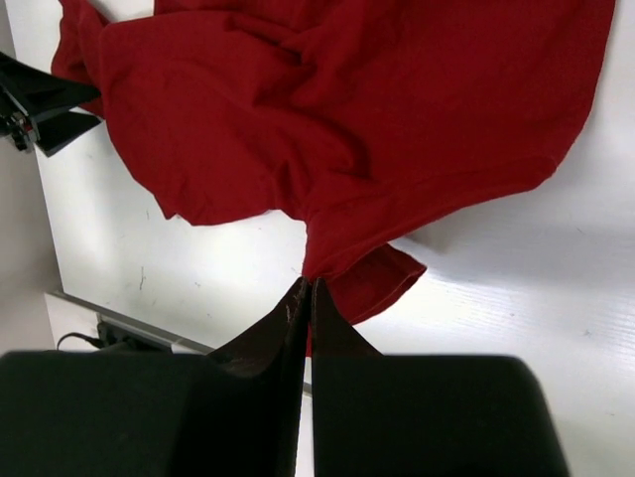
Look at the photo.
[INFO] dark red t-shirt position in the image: <328, 109>
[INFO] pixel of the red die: Not visible.
